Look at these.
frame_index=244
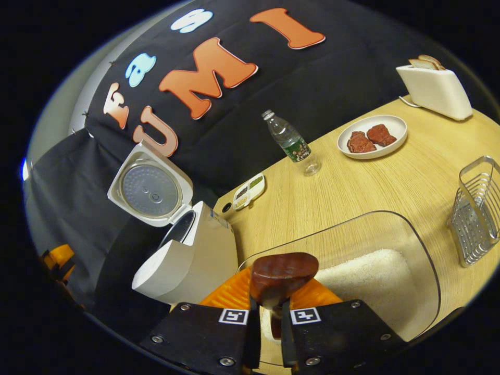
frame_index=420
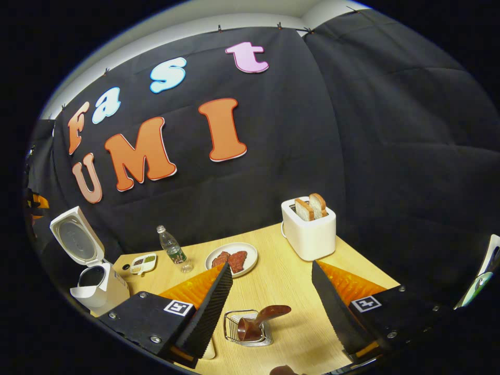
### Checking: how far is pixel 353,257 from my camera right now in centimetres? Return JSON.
{"value_cm": 36.3}

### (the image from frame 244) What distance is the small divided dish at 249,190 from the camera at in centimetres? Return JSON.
{"value_cm": 63.2}

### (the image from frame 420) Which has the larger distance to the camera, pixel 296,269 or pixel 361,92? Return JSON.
{"value": "pixel 361,92"}

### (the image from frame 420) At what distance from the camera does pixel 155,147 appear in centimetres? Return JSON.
{"value_cm": 61.5}

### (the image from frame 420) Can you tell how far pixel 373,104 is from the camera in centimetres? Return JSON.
{"value_cm": 45.1}

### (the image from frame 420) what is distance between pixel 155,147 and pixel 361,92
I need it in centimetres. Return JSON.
{"value_cm": 90.8}

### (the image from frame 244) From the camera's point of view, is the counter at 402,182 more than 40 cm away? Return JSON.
{"value": false}

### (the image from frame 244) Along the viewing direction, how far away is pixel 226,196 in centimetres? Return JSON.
{"value_cm": 83.1}

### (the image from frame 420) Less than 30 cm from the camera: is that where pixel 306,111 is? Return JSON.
{"value": false}

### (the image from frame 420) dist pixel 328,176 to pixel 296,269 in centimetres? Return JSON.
{"value_cm": 53.0}

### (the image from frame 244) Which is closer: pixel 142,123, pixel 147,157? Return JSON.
{"value": "pixel 147,157"}

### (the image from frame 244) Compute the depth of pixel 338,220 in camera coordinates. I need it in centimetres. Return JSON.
{"value_cm": 25.3}

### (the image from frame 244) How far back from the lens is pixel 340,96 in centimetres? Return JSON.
{"value_cm": 44.1}

